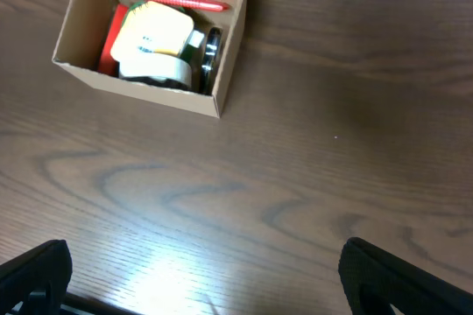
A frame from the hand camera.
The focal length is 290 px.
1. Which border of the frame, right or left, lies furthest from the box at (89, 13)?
Right
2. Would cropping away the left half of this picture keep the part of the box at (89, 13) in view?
No
